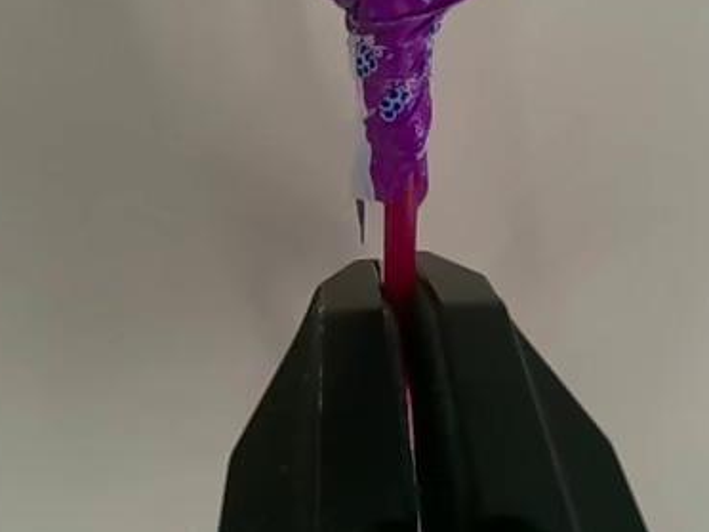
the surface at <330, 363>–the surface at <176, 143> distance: 0.051 m
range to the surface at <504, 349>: 0.072 m
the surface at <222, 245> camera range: 0.109 m
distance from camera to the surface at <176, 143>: 0.108 m
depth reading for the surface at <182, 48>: 0.106 m
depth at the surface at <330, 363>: 0.071 m
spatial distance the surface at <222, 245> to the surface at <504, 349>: 0.051 m
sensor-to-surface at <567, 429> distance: 0.067 m
